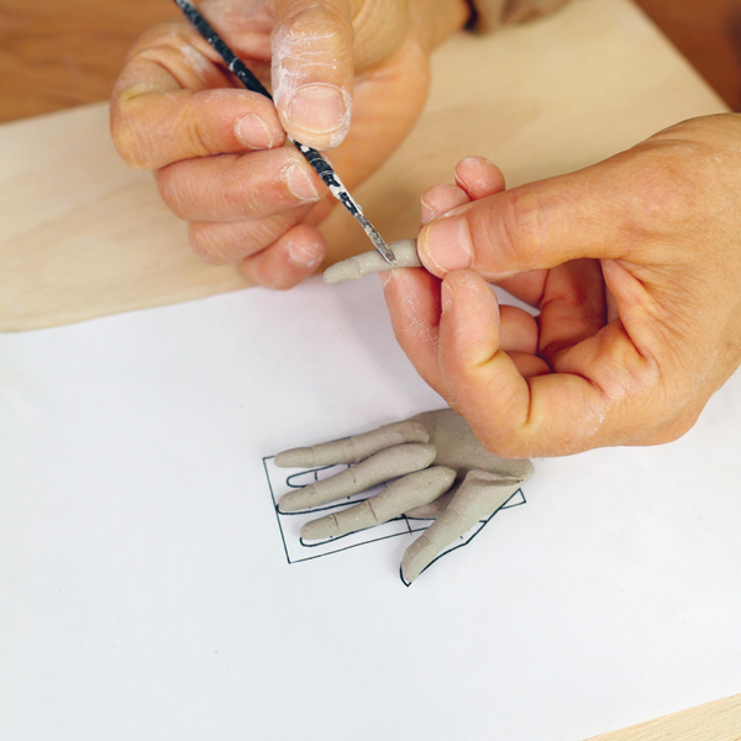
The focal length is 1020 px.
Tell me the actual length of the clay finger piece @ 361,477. Approximately 2.3 inches
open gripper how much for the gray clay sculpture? Approximately 2.2 inches
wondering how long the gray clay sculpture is Approximately 3.5 inches
